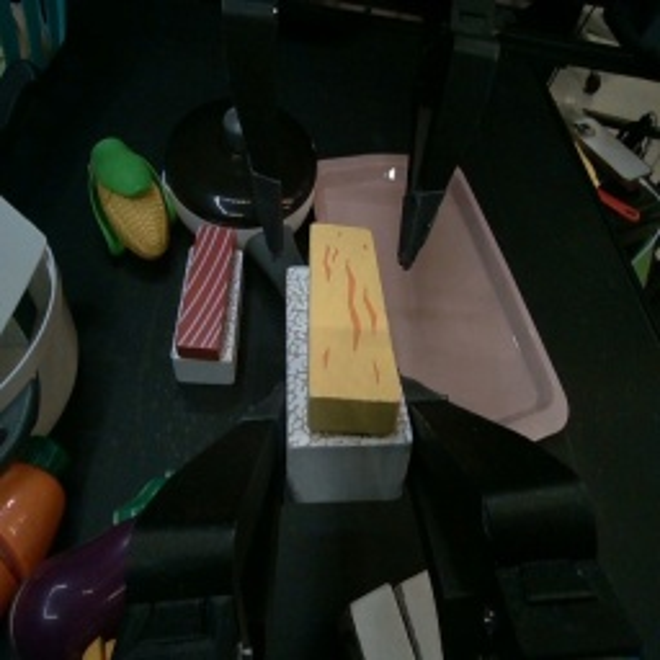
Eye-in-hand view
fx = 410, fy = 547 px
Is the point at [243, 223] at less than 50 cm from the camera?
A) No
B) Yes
B
